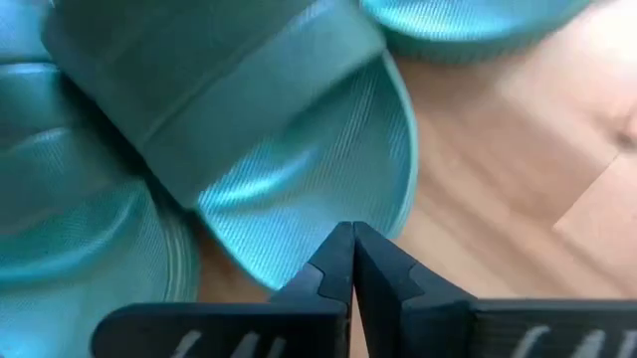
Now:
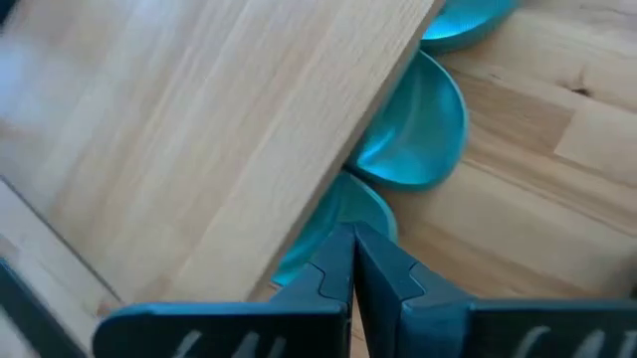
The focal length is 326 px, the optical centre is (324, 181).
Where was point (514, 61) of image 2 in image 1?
[536, 59]
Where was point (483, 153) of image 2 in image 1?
[447, 195]
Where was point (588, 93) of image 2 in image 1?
[632, 145]
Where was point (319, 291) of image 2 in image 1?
on the gripper
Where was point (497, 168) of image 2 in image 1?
[461, 225]
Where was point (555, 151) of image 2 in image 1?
[558, 224]
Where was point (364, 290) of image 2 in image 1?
on the gripper
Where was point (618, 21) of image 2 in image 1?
out of view
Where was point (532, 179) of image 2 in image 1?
[509, 258]
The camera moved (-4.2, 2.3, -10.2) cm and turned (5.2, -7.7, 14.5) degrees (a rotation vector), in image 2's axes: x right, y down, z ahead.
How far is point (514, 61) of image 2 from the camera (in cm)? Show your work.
In image 1: (536, 59)
Lens distortion: small
Without the rotation = (536, 59) rotated by (-5.2, 7.7, -14.5) degrees = (557, 25)
Disparity in x = 557 - 514 = 43 px
Pixels from centre = 557 - 324 = 233 px
Depth = (focal length * move right - pixels from centre * move ahead) / disparity = (326 * (-4.2) - 233 * (-10.2)) / 43 = (-1369.2 - (-2376.6)) / 43 = 1007.4 / 43 = 23.4 cm
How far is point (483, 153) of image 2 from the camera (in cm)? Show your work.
In image 1: (447, 195)
Lens distortion: small
Without the rotation = (447, 195) rotated by (-5.2, 7.7, -14.5) degrees = (504, 187)
Disparity in y = 187 - 153 = 34 px
Pixels from centre = 187 - 181 = 6 px
Depth = (focal length * move down - pixels from centre * move ahead) / disparity = (326 * 2.3 - 6 * (-10.2)) / 34 = (749.8 - (-61.2)) / 34 = 811 / 34 = 23.9 cm
